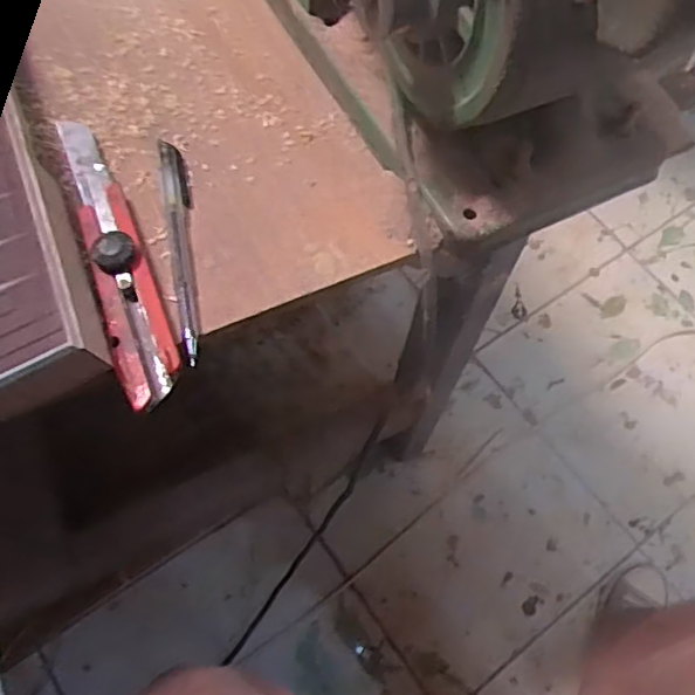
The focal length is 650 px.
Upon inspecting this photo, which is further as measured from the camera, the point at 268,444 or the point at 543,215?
the point at 268,444

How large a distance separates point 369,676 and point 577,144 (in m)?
0.783

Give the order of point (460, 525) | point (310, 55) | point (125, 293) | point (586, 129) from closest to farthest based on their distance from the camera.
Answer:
point (125, 293) < point (586, 129) < point (310, 55) < point (460, 525)

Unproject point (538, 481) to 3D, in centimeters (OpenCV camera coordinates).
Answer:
(31.1, 21.8, 106.3)

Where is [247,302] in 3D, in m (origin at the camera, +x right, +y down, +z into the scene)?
(-0.054, -0.024, 0.351)

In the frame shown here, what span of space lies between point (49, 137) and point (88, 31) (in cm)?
9.3

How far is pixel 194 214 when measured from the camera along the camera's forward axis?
0.376 m

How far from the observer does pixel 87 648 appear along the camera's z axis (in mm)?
908

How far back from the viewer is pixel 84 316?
11.98 inches

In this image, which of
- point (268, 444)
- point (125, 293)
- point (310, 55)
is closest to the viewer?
point (125, 293)

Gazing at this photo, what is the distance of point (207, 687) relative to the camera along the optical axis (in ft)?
1.538

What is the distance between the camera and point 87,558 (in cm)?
79.8

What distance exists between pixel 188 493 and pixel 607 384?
29.40 inches

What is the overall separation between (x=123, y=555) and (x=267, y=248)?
601 millimetres

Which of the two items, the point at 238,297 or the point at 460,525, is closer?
the point at 238,297

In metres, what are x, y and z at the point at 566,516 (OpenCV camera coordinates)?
(0.349, 0.269, 1.041)

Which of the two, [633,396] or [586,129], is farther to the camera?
[633,396]

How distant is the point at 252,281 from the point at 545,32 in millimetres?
184

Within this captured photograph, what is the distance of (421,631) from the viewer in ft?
3.073

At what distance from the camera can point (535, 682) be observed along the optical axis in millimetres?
929

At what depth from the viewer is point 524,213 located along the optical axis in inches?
14.39

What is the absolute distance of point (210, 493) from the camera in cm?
83.9

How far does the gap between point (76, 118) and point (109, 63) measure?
52 millimetres
